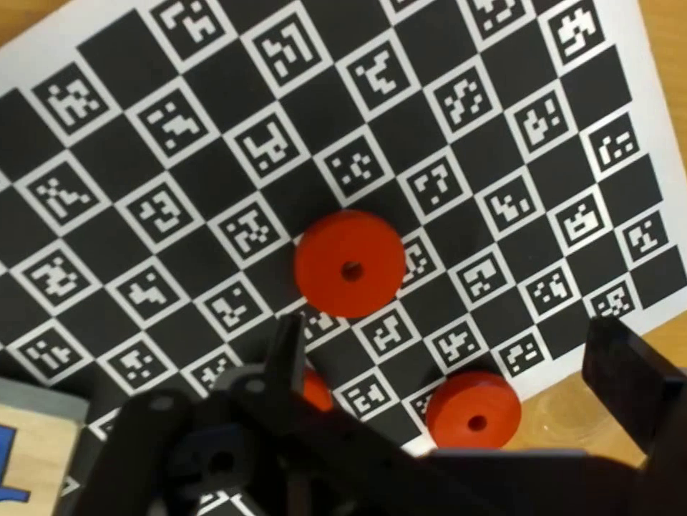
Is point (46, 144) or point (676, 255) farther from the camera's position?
point (676, 255)

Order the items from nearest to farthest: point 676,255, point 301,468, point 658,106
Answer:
point 301,468, point 658,106, point 676,255

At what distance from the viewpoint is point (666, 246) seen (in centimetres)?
19.6

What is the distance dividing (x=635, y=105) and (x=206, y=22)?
13.8 cm

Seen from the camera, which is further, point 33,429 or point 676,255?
point 676,255

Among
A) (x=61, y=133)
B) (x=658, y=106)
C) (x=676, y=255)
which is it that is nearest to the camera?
(x=61, y=133)

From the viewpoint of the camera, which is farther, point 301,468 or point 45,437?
point 45,437

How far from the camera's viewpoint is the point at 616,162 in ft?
0.592

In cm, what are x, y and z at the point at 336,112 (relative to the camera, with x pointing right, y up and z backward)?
(-0.2, 4.5, -16.2)

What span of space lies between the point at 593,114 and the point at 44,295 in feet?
0.621

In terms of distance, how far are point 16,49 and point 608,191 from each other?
19.0 centimetres

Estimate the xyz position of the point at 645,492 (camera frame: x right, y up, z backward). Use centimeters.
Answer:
(4.4, -3.4, -7.6)

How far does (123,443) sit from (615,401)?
123 mm

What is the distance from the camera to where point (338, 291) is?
0.173m

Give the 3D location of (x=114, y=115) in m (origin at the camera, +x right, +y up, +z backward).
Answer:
(-0.067, 0.042, -0.154)

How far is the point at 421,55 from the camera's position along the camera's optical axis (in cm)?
15.9

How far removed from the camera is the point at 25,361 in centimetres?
17.8

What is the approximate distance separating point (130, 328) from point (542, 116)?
155 mm

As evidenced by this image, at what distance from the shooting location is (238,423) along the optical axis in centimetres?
11.1

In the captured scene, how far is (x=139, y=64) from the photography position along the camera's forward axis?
0.493 feet

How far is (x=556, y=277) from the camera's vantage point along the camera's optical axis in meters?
0.195

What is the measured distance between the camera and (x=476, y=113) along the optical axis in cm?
16.8

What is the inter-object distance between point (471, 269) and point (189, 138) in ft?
0.345
